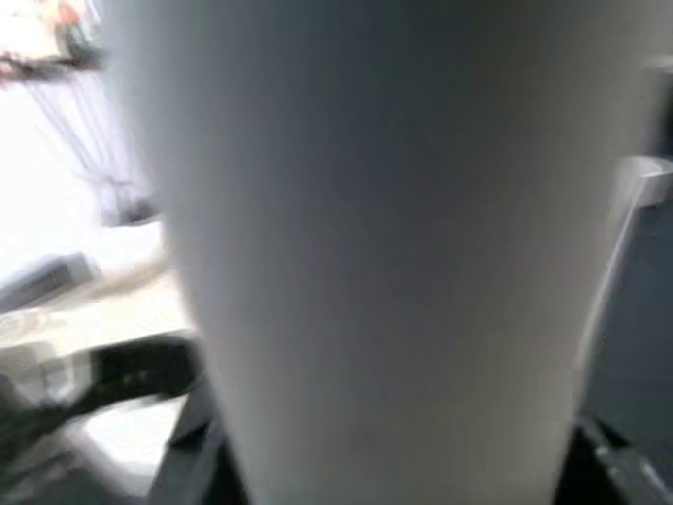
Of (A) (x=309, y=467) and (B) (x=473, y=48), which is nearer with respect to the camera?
(B) (x=473, y=48)

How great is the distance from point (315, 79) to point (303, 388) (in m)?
0.038

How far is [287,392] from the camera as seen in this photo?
0.189 feet

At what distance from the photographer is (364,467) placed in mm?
61

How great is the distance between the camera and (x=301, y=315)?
5.2 centimetres

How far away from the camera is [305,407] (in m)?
0.058

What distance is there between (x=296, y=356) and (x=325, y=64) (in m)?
0.035

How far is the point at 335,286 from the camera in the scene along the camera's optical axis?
50 mm

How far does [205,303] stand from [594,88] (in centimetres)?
5.1

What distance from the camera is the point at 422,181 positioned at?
0.046 meters

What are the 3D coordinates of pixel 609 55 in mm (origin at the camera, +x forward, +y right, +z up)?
(42, 27, 19)

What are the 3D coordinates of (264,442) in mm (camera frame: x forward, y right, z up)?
(63, -11, -29)

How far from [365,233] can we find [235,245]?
0.016 m

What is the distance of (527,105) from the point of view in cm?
4.4

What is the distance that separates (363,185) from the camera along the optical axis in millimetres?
47

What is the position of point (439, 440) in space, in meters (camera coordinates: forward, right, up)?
(0.058, 0.014, -0.026)

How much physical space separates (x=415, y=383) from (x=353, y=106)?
0.112 feet

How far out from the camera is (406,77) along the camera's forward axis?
0.145ft

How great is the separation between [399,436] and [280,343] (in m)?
0.021
